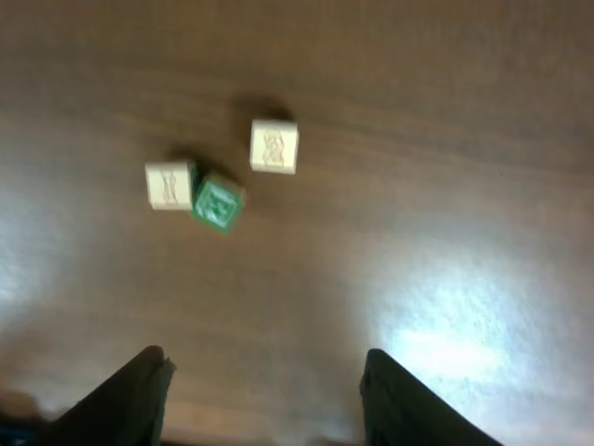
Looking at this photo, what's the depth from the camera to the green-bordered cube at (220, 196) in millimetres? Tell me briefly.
It's roughly 286 mm from the lens.

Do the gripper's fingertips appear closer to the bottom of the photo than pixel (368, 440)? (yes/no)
No.

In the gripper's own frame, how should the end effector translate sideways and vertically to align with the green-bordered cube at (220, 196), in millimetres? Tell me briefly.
Shift 31 mm left and 31 mm down.

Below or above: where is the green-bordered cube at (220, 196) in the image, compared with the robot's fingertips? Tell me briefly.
The green-bordered cube at (220, 196) appears above the robot's fingertips in the image.

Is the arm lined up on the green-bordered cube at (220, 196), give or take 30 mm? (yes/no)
no

